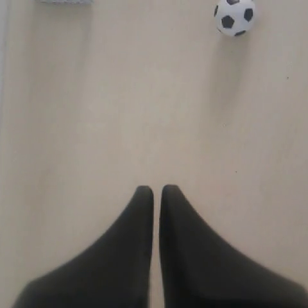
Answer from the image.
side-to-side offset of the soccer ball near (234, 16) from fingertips 2.4 inches right
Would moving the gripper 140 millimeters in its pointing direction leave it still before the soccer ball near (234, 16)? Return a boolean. true
